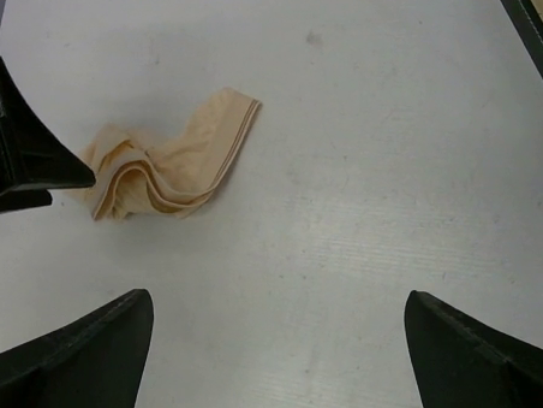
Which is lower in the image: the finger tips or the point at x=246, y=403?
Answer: In the image, the point at x=246, y=403 appears lower than the finger tips.
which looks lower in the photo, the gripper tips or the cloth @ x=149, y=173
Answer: In the photo, the gripper tips appear lower than the cloth @ x=149, y=173.
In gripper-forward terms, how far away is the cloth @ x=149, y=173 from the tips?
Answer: Still 27.3 centimeters.
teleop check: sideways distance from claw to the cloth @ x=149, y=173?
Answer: For the cloth @ x=149, y=173: 12.8 centimeters to the left.
